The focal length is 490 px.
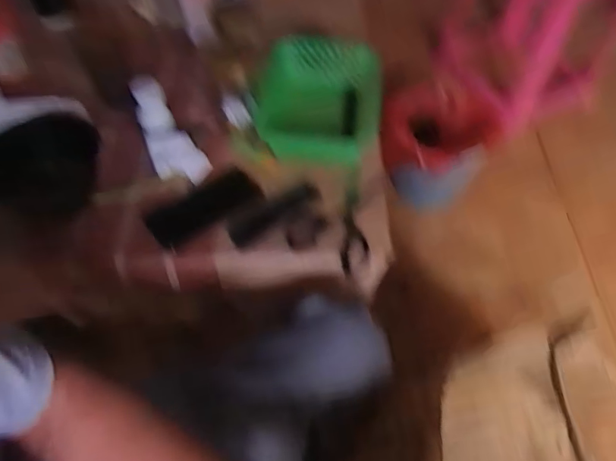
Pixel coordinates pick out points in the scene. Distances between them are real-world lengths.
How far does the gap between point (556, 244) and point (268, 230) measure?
80.4 centimetres

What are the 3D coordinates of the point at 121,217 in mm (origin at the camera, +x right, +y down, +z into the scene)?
(-276, -19, 722)

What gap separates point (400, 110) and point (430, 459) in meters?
0.873

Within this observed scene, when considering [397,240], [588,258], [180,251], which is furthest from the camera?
[397,240]

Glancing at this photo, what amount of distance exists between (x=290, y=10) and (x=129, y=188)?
490mm

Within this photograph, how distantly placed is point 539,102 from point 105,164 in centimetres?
104.8

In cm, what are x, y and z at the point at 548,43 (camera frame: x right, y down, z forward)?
(59.9, -46.6, 121.5)

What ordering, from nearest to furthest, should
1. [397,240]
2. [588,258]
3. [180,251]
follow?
1. [180,251]
2. [588,258]
3. [397,240]

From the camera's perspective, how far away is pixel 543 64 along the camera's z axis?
122.2 centimetres

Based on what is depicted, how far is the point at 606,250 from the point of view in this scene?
1.144m

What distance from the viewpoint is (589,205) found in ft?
3.873

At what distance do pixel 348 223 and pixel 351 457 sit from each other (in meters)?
0.319

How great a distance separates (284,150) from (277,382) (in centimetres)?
35.7

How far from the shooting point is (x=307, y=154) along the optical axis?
28.69 inches

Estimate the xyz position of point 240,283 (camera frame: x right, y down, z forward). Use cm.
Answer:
(-9.4, 7.3, 67.8)

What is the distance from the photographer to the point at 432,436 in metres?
0.443

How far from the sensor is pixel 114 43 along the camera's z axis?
38.81 inches

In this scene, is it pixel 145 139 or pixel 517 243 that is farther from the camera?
pixel 517 243

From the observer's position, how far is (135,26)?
986mm

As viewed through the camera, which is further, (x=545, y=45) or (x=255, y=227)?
(x=545, y=45)

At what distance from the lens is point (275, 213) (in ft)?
2.248

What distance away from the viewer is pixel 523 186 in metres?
1.198
